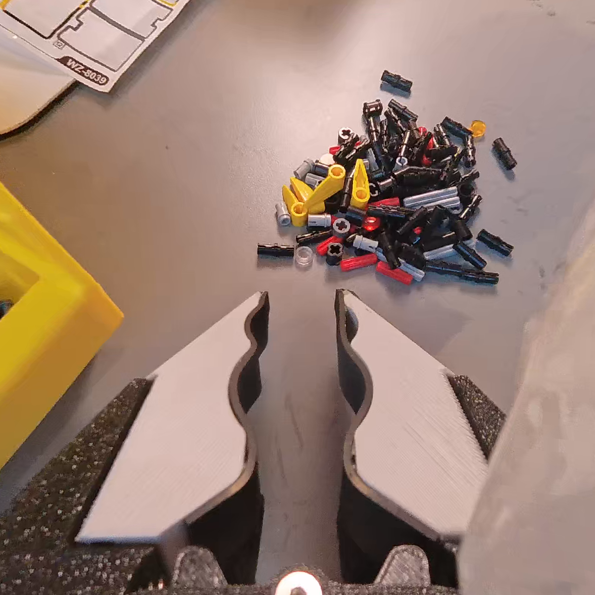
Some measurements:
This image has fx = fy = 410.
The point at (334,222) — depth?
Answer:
0.181m.
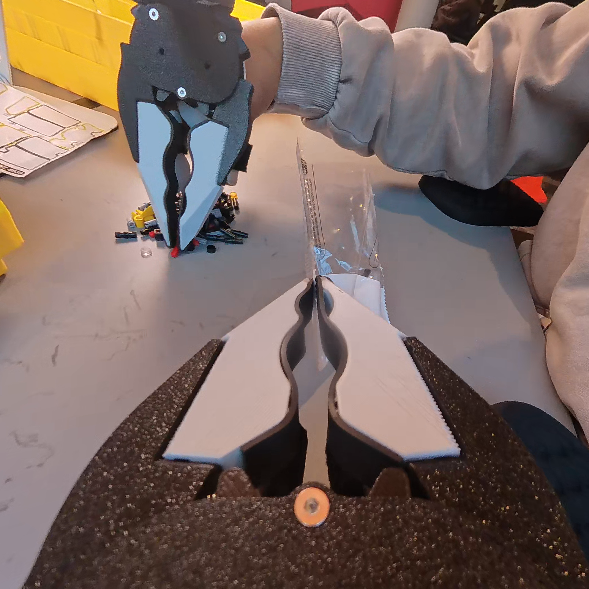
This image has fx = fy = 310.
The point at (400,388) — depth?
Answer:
0.076m.
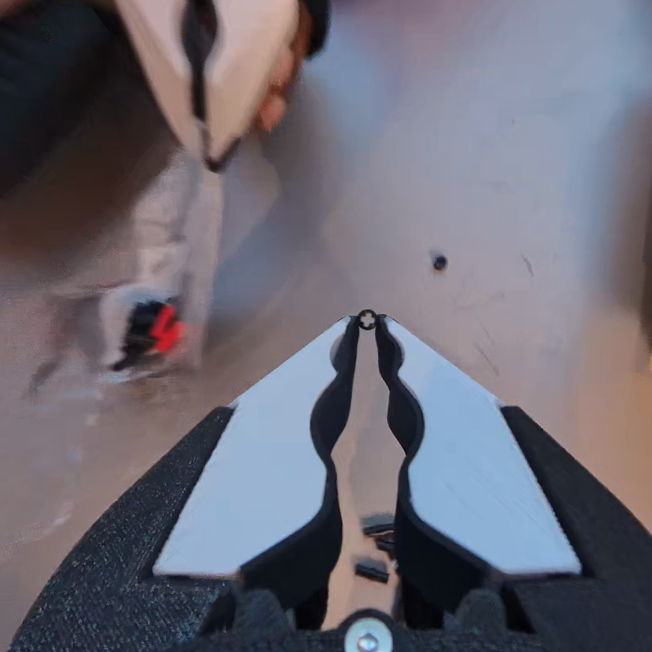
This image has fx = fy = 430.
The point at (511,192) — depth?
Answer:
0.241m.
